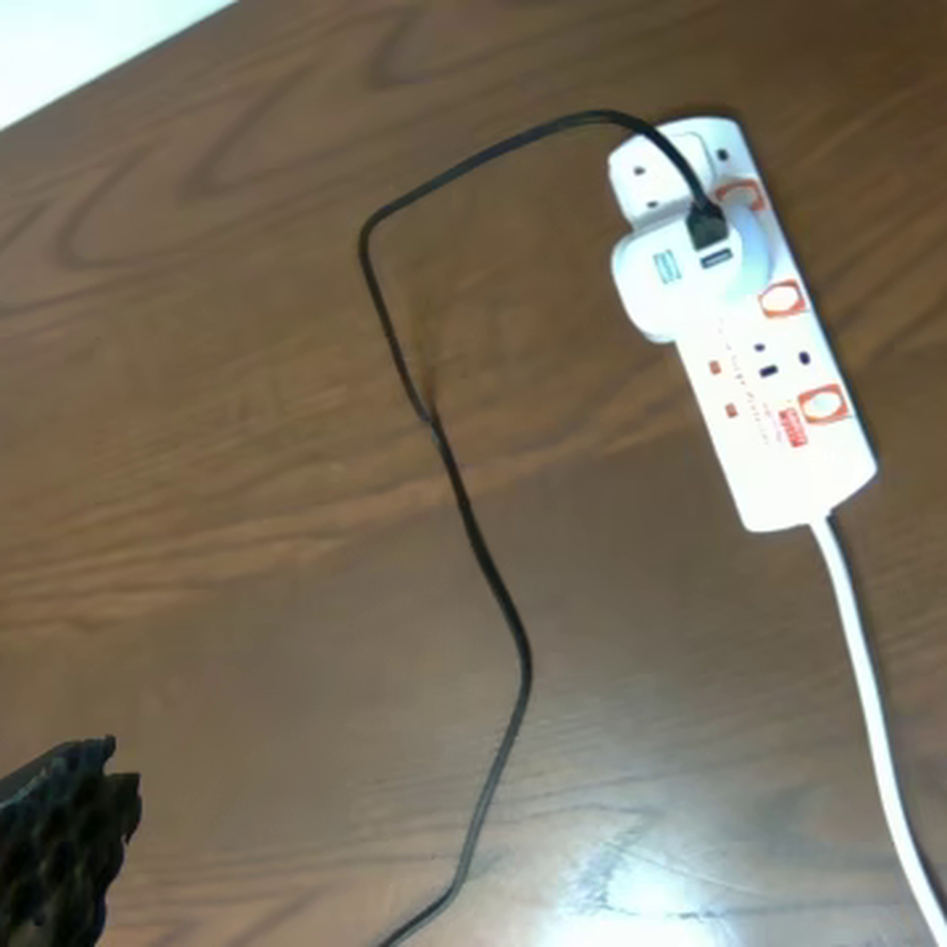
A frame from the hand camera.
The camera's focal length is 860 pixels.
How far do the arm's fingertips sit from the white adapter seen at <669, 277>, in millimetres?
roughly 322 millimeters
